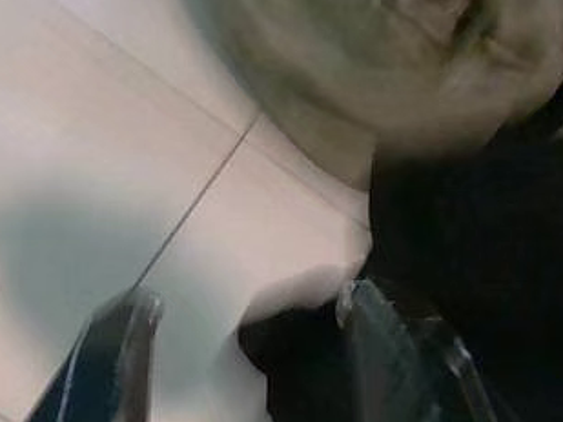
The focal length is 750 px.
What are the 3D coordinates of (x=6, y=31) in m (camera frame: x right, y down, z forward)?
(-0.371, -0.243, 0.977)

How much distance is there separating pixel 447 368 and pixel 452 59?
3.042 ft

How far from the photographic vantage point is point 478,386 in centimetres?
8.4

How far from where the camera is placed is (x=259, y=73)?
1.050 metres

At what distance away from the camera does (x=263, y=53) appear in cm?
100.1

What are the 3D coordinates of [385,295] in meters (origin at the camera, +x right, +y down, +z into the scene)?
(0.015, 0.012, 0.107)

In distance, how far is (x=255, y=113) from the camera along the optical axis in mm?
1111

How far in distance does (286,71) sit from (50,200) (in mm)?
356

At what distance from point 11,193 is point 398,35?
51.6 centimetres

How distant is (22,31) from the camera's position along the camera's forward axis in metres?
0.989

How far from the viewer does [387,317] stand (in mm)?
100

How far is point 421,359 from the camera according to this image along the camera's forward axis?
88 millimetres

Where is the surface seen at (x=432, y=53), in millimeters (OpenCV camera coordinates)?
(190, -199, 965)

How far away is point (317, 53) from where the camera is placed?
98.7cm

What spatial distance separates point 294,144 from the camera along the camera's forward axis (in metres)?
1.092
